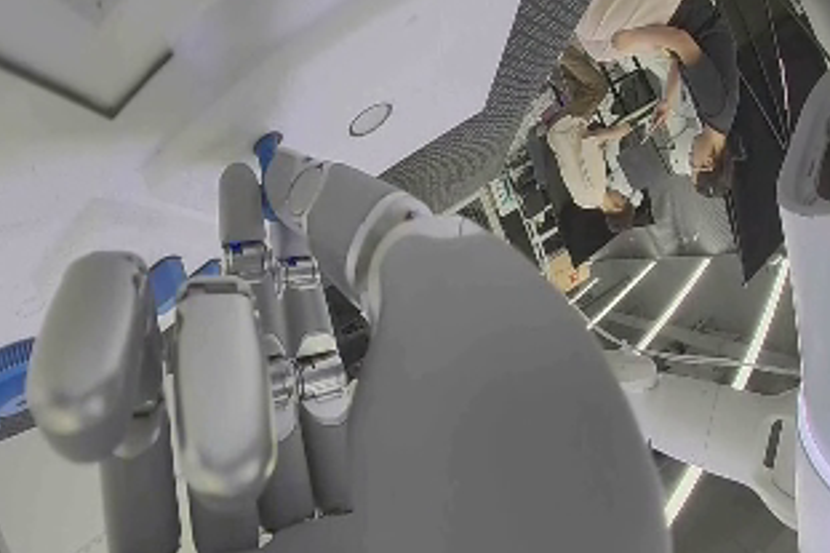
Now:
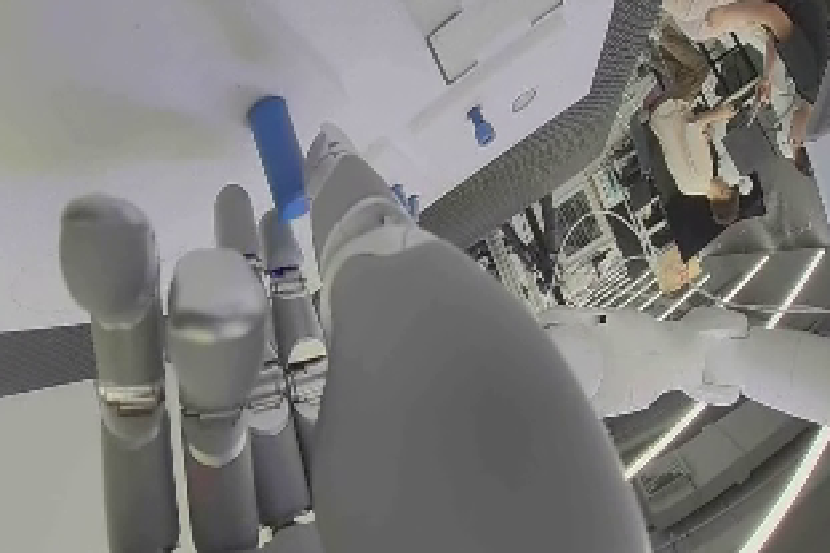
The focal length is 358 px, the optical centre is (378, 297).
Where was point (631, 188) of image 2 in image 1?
[526, 196]
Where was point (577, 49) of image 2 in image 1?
[465, 42]
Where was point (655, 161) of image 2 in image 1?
[550, 173]
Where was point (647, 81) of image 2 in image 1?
[545, 97]
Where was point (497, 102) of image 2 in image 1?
[319, 127]
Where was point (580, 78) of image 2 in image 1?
[469, 89]
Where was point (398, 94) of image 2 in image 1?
[80, 141]
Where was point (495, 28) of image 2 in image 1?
out of view
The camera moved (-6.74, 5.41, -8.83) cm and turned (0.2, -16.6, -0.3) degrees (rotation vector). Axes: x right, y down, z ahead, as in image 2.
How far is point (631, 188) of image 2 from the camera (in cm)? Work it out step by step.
In image 1: (526, 196)
Lens distortion: too large to triangulate
Depth ≈ 270.4 cm
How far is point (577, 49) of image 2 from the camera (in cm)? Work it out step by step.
In image 1: (465, 42)
Lens distortion: too large to triangulate
Depth ≈ 21.9 cm
